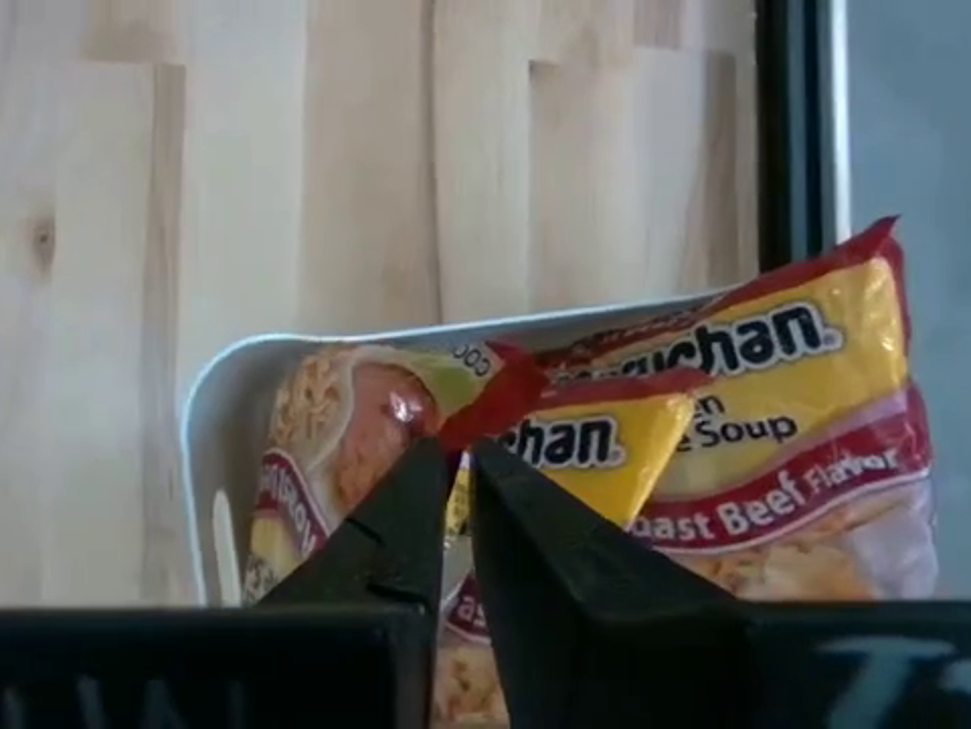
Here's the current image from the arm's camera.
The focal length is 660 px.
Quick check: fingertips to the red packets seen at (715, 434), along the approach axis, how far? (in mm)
I'd say 61 mm.
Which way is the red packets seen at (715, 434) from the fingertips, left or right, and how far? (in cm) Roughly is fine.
Probably 7 cm to the right.
